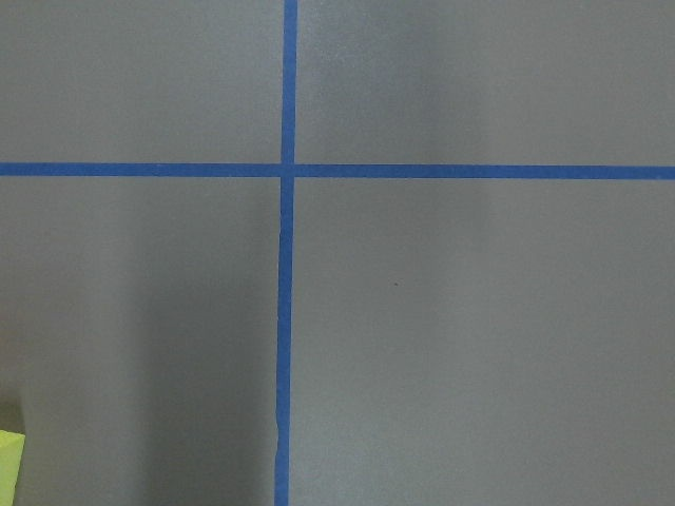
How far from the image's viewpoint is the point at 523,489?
13.65 inches

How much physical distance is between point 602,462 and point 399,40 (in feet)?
1.125

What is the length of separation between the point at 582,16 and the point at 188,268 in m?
0.352

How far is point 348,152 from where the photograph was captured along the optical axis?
0.362 m

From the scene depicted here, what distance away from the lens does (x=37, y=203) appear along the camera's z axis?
0.360 metres

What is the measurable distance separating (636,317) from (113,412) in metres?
0.386

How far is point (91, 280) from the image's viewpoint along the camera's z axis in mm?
356

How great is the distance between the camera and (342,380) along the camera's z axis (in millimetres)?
351

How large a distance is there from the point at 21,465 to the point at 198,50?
0.330 m

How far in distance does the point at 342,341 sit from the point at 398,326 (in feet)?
0.138

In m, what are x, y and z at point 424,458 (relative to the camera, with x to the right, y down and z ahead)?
(0.062, 0.148, 0.348)

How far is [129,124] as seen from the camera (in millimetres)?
363

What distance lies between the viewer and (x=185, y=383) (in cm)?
35.1

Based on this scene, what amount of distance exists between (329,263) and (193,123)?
145 mm

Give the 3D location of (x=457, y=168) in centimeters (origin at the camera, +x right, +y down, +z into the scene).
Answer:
(8.9, -6.2, 36.1)

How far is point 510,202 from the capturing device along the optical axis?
359 mm

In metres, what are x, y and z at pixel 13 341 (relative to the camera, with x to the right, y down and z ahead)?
(-0.237, 0.066, 0.353)

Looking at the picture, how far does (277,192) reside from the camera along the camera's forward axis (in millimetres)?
360
